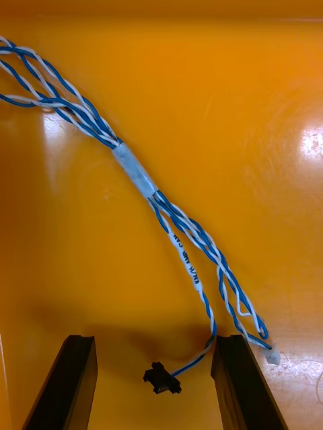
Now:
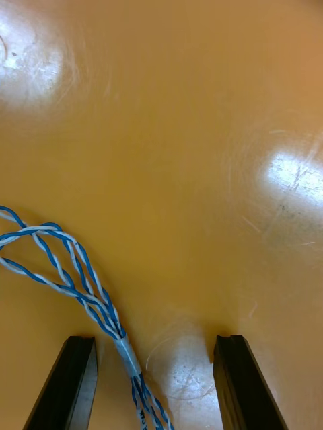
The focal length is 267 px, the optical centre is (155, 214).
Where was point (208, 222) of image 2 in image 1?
out of view
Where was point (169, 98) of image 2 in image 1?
[271, 164]
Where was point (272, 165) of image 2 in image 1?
out of view
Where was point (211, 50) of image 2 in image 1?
[296, 112]
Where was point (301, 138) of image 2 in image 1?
out of view
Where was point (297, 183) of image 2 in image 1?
out of view
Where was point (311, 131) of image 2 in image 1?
out of view
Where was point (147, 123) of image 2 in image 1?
[258, 191]
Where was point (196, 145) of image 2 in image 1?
[305, 193]
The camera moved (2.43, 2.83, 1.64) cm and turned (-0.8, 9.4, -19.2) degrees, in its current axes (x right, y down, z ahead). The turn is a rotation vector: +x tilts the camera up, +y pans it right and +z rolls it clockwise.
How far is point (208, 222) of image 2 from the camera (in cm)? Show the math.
In image 1: out of view, so can't triangulate
Depth by eye ≈ 9.0 cm
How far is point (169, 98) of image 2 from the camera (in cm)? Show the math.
In image 1: (271, 164)
Lens distortion: small
Without the rotation = (271, 164) rotated by (0.8, -9.4, 19.2) degrees = (233, 195)
Disparity in y = 195 - 98 = 97 px
Pixels from centre = 195 - 214 = -19 px
Depth = (focal length * move down - pixels from centre * move ahead) / disparity = (267 * 2.83 - (-19) * 1.64) / 97 = (755.61 - (-31.16)) / 97 = 786.77 / 97 = 8.1 cm
